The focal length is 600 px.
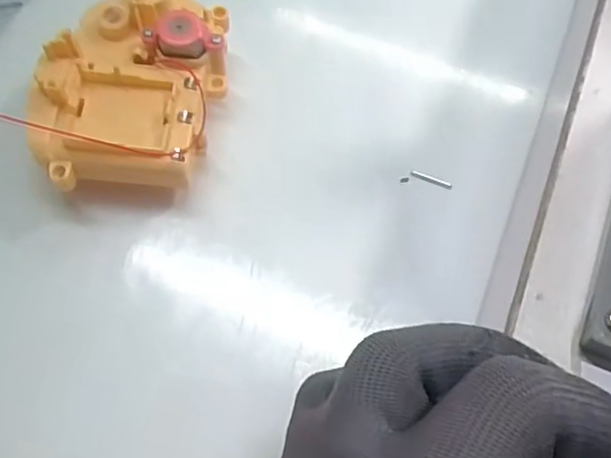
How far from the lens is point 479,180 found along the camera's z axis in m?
0.258

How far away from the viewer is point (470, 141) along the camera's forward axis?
266 millimetres

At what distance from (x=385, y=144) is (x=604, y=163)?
0.341ft

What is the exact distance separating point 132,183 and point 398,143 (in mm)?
116

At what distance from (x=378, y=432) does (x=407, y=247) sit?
0.127 meters

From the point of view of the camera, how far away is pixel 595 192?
6.89 inches

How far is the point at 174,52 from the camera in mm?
246

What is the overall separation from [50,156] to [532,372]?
191mm

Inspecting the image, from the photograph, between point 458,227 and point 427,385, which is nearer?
point 427,385

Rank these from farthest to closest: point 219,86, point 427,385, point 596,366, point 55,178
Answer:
point 219,86 > point 55,178 > point 596,366 > point 427,385

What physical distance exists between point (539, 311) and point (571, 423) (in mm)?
47

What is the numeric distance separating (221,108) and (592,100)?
0.152 m

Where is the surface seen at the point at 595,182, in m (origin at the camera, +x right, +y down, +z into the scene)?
(0.084, -0.014, 0.177)

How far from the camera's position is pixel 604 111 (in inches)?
7.38

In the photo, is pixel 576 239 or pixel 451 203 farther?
pixel 451 203

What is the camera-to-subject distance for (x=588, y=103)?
190 mm

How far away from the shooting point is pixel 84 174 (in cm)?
23.9

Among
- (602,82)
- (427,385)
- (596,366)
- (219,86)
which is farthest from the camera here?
(219,86)

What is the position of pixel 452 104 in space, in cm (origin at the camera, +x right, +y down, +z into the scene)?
(6.7, -5.7, 27.6)

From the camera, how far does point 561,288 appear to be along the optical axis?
164mm

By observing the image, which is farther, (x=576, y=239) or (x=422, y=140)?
(x=422, y=140)

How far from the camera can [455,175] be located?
259mm

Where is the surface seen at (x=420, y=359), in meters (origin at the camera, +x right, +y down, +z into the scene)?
(0.026, 0.029, 0.136)
